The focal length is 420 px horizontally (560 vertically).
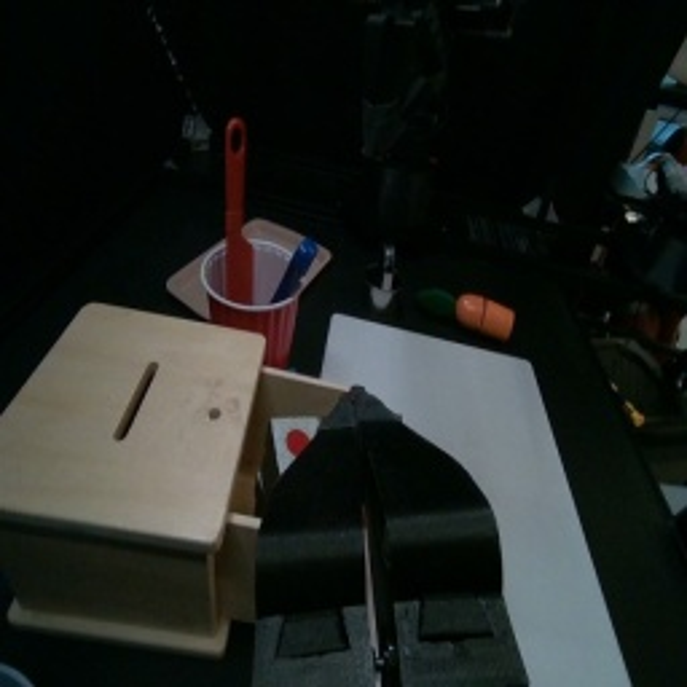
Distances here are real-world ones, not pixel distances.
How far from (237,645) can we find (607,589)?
0.984ft

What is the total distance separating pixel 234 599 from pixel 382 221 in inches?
19.53

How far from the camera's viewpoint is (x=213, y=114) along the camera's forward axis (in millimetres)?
845

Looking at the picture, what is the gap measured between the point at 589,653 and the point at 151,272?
1.807 feet

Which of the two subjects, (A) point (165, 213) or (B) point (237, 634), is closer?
(B) point (237, 634)

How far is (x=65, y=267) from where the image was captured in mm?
512

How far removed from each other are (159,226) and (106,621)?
17.79 inches

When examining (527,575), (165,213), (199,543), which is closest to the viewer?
(199,543)

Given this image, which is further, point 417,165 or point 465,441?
point 417,165

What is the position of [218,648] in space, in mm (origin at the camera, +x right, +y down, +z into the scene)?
(-80, 142, 262)

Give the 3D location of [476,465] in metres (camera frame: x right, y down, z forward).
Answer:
(0.128, 0.083, 0.400)

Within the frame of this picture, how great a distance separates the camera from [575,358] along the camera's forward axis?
538mm

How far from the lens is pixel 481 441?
16.55 inches

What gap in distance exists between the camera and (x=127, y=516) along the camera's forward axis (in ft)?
0.702

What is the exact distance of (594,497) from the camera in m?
0.401

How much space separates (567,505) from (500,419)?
8.9 centimetres

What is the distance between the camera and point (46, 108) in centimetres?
50.0

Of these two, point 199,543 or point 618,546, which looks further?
point 618,546

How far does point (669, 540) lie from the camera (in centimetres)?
38.3

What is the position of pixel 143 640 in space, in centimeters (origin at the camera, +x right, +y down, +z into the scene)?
(-12.8, 13.8, 26.1)

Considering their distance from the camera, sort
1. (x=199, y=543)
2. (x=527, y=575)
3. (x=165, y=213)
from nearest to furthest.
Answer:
1. (x=199, y=543)
2. (x=527, y=575)
3. (x=165, y=213)

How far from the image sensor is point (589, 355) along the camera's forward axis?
1.792 ft

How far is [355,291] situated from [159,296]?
10.02 inches
